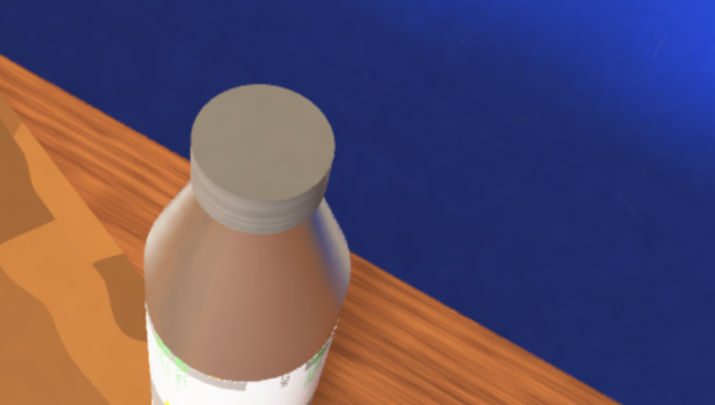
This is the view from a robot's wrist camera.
Depth of the bottle at (243, 289) from the viewer in inches?
8 inches
So how far is the bottle at (243, 289) from the spot at pixel (516, 72) in inches?
23 inches
How far away from the viewer does the spot at pixel (516, 72) sit in inches?
30 inches
Estimate the distance between the camera and the spot at pixel (645, 109). (in inches)
29 inches
Tell me the distance from the viewpoint to the spot at pixel (515, 55). (in inches)
30 inches
farther from camera: the spot at pixel (348, 220) than the spot at pixel (612, 26)? Answer yes or no.
yes
So how far away from us is the spot at pixel (532, 380) in this picture in inches?
14 inches
Estimate the camera's range to the spot at pixel (653, 250). (in inches)
33 inches
